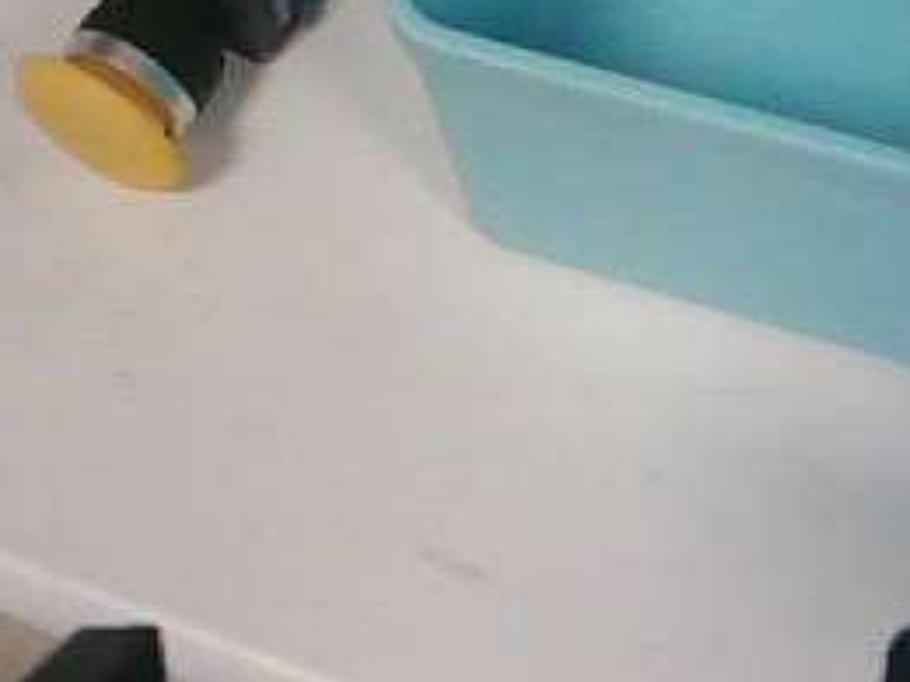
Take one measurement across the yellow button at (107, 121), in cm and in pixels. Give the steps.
Real span ~ 3.8 cm
Edge pixels: (24, 57), (179, 177)
Apparent span = sqrt((179 - 24)**2 + (177 - 57)**2) = 196 px
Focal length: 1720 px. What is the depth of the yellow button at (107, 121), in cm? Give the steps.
Depth = focal length * real span / apparent span = 1720 * 3.8 / 196 = 33.3 cm
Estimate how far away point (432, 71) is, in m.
0.274
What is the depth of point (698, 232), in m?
0.310
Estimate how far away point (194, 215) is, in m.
0.364
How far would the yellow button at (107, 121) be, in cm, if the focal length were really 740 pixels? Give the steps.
Depth = focal length * real span / apparent span = 740 * 3.8 / 196 = 14.3 cm
